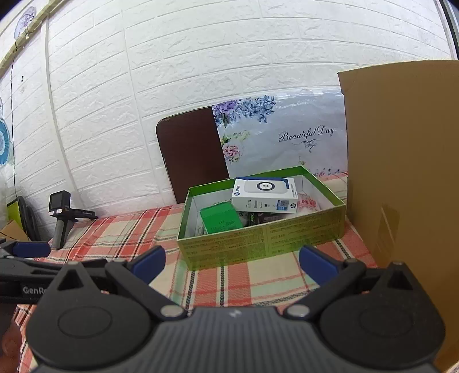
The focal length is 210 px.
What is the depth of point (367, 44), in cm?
45.4
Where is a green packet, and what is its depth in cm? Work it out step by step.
Location: (221, 219)
Endpoints: (202, 223), (237, 213)
Apparent span = √((237 - 202)² + (223 - 213)²) = 36 px
Physical span ≈ 6.1 cm
Distance = focal length · physical span / apparent span = 210 · 6.1 / 36 = 35.6 cm
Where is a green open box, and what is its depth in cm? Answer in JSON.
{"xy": [267, 238], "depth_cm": 32.3}
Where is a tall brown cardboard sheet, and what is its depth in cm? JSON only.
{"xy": [402, 172], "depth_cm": 17.9}
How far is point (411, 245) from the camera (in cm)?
17.0
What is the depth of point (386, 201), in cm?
22.4
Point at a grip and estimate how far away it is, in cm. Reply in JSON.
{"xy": [60, 218], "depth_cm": 50.1}
